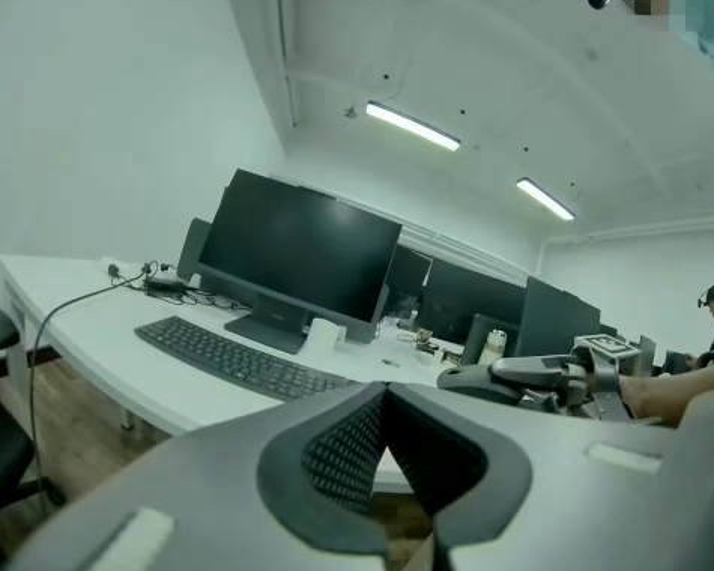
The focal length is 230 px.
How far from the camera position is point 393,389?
99 mm

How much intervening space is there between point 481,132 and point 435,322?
3.045 meters

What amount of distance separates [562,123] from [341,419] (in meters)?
3.608

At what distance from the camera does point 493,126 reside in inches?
91.35

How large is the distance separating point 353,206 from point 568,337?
0.963 m

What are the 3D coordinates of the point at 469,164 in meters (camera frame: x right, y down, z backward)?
(1.858, -2.033, -3.200)

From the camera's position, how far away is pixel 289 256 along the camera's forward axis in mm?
615

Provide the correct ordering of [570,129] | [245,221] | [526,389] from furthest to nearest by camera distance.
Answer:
[570,129] → [245,221] → [526,389]

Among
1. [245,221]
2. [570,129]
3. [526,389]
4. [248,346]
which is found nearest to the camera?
[526,389]

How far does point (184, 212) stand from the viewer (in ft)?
5.566

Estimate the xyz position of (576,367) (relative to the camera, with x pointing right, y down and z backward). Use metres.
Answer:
(0.236, 0.096, -0.176)

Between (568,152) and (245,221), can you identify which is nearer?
(245,221)

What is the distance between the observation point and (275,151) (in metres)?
3.103

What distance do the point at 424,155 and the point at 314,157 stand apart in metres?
1.882

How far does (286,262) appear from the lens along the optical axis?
615 mm

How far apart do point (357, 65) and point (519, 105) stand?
210.1cm

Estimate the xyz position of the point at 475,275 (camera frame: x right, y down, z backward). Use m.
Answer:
(0.615, -0.046, -1.079)

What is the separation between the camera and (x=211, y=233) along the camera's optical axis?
0.601m

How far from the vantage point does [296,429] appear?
0.068 metres

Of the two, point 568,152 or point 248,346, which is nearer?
point 248,346

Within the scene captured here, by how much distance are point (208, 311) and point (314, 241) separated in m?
0.380

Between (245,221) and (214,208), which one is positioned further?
(214,208)

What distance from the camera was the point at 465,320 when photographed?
109.1 cm
